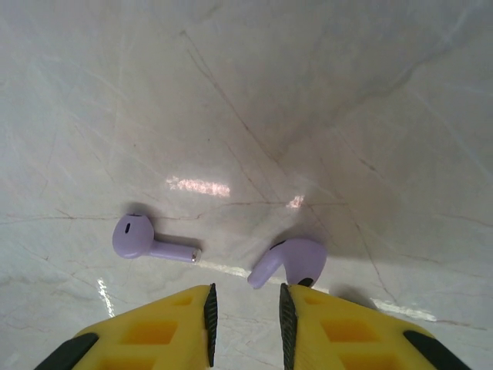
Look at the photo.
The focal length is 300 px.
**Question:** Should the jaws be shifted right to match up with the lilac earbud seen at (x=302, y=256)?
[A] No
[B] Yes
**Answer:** B

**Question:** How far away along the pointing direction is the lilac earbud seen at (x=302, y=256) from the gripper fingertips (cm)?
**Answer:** 1.0 cm

